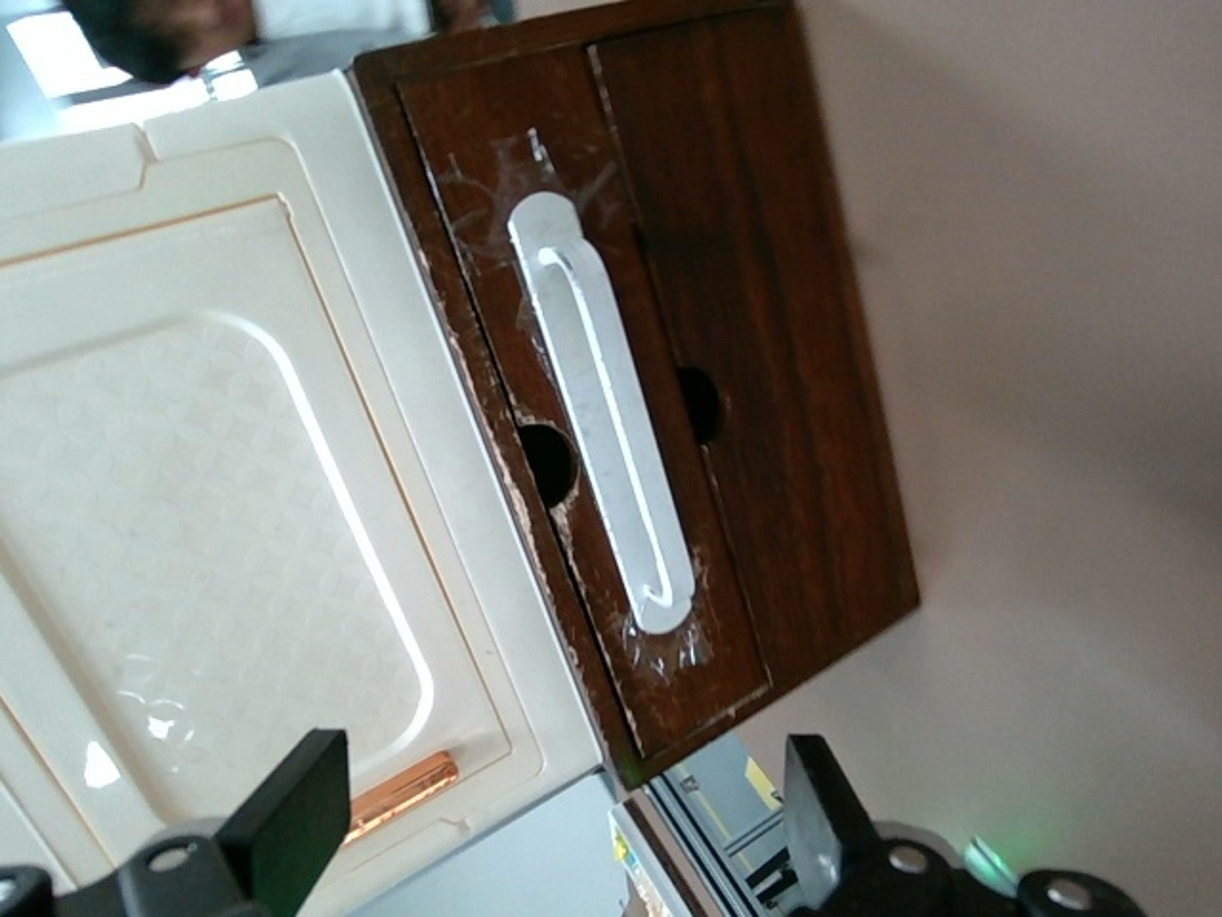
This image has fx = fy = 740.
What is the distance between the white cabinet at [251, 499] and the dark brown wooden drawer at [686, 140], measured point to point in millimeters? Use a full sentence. Taking depth into account, the white cabinet at [251, 499] and the dark brown wooden drawer at [686, 140] are 242 mm apart.
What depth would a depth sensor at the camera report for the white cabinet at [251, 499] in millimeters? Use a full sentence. Relative to the camera, the white cabinet at [251, 499] sits at a depth of 297 mm.
